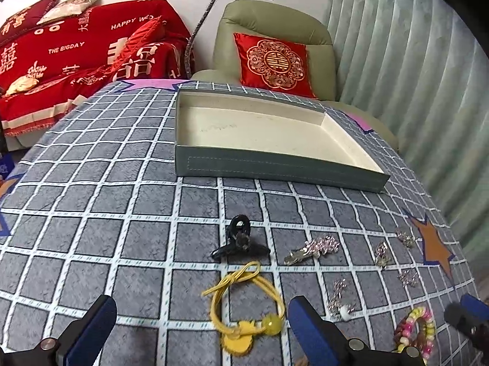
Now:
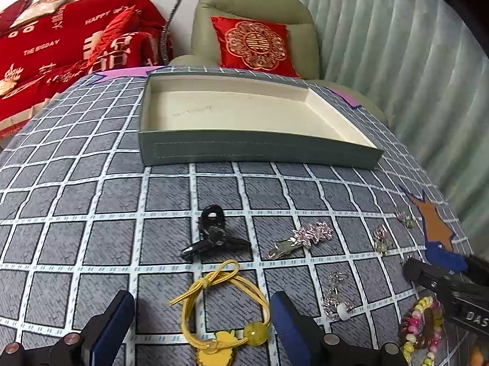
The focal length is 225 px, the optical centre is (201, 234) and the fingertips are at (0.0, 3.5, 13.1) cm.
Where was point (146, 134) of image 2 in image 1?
[180, 148]
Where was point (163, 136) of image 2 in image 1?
[195, 151]
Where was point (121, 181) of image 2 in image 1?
[156, 187]
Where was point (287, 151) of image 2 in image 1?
[303, 173]
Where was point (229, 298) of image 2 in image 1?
[250, 294]
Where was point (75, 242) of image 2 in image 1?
[113, 237]
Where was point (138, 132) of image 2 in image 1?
[172, 145]
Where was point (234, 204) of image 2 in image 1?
[256, 216]
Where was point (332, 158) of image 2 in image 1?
[342, 181]
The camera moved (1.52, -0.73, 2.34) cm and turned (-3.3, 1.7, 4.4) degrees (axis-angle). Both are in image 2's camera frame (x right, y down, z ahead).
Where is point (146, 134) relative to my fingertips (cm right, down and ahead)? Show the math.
In image 1: (180, 148)
Lens distortion: too large to triangulate
Depth: about 16.4 cm
Right of the camera: about -4.4 cm
Down from the camera: about -8.1 cm
From the fingertips = (right, down, depth) - fingertips = (-4.4, -8.1, 16.4) - (0.0, 3.5, 13.1) = (-4.4, -11.6, 3.3) cm
Would the fingertips close on that exact spot? no
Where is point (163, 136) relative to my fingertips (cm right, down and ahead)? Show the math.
In image 1: (195, 151)
Lens distortion: too large to triangulate
Depth: about 16.7 cm
Right of the camera: about -3.1 cm
Down from the camera: about -7.9 cm
From the fingertips = (right, down, depth) - fingertips = (-3.1, -7.9, 16.7) - (0.0, 3.5, 13.1) = (-3.1, -11.4, 3.6) cm
Would the fingertips close on that exact spot? no
